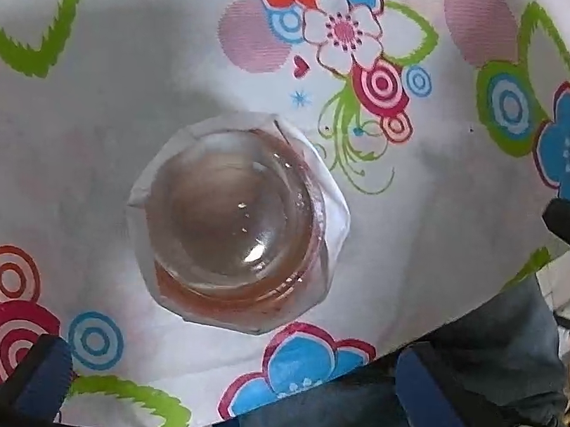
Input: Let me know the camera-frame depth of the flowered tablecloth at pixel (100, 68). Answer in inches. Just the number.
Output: 7.2
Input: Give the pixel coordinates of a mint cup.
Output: No mint cup visible
